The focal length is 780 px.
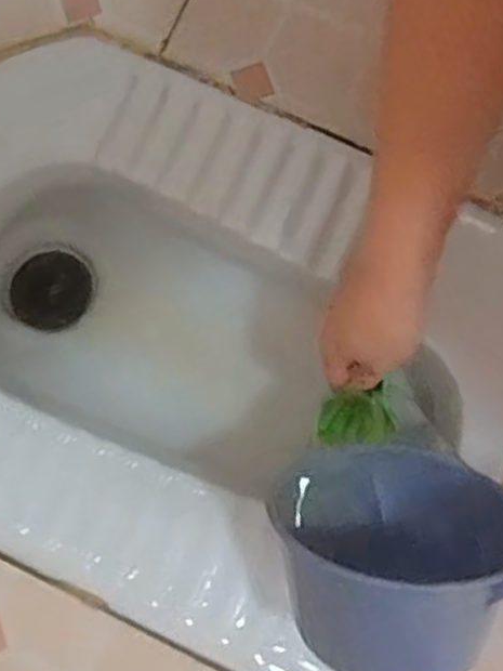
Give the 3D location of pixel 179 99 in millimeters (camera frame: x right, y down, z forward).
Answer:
(-58, -187, 601)

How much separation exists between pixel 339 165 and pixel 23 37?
26.8 cm

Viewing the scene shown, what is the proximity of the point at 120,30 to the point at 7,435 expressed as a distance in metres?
0.33

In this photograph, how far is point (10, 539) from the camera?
0.56 metres

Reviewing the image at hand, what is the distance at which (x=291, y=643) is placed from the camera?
0.54 meters

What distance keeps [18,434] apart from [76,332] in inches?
6.35

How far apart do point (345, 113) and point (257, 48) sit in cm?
8.7

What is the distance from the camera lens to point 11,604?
0.55 metres

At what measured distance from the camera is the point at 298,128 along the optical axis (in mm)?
599

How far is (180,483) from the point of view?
574 mm

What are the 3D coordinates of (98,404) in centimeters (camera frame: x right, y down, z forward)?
(-13.3, 5.8, 67.4)

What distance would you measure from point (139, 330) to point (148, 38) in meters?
0.26

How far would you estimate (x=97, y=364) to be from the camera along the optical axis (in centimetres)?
69.3

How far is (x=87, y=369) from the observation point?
69.1 centimetres

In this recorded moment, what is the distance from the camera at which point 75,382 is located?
0.68 metres

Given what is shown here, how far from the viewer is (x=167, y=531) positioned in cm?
56.2

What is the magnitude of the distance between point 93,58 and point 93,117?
47 mm

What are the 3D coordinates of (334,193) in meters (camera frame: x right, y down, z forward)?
(0.063, -0.111, 0.597)
